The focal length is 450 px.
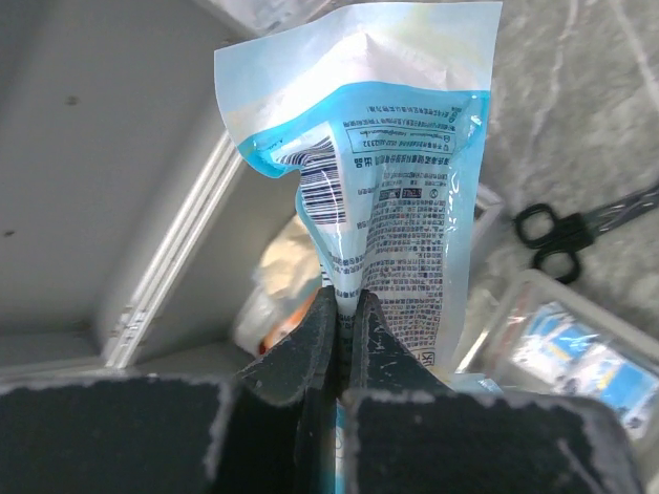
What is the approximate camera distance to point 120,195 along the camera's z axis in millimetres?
307

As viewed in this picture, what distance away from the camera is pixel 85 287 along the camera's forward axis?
33.5 cm

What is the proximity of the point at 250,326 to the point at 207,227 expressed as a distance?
139mm

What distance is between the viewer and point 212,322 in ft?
1.340

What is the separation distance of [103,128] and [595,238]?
0.328 metres

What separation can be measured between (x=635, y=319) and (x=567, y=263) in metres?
0.059

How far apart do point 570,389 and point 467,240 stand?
0.724 ft

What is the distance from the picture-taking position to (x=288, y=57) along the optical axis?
130 millimetres

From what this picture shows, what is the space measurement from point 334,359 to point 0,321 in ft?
1.000

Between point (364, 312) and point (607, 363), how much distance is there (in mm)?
256

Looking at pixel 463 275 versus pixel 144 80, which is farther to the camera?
pixel 144 80

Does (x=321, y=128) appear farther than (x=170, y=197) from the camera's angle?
No

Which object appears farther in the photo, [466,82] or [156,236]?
[156,236]

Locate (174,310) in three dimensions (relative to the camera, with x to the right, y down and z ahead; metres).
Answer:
(-0.116, 0.048, 0.354)

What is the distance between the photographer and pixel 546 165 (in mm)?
325

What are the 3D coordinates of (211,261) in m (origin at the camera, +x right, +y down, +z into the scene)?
(-0.088, 0.011, 0.351)

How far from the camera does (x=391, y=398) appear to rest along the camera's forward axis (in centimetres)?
3.3

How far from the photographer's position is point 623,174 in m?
0.302

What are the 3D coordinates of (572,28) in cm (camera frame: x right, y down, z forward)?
(18.0, -16.2, 31.8)

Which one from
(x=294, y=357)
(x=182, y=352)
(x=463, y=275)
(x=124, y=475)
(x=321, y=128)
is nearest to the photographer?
(x=124, y=475)

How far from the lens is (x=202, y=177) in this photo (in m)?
0.307

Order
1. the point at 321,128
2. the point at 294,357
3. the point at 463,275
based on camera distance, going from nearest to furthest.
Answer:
1. the point at 294,357
2. the point at 321,128
3. the point at 463,275

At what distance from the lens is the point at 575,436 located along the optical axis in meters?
0.030
